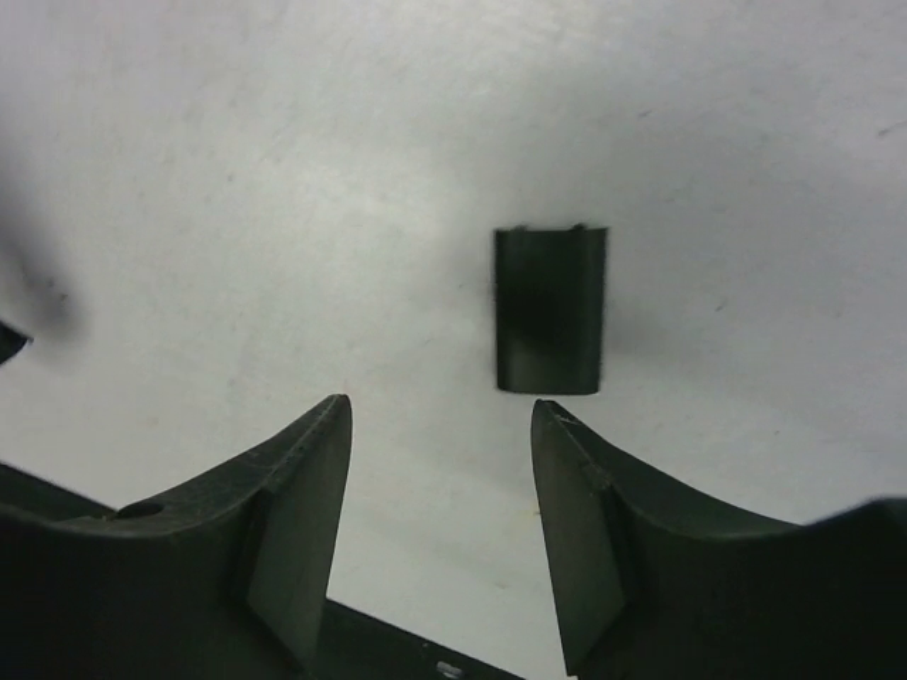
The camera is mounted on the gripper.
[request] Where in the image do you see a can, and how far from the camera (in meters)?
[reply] I don't see a can.
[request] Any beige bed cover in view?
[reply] no
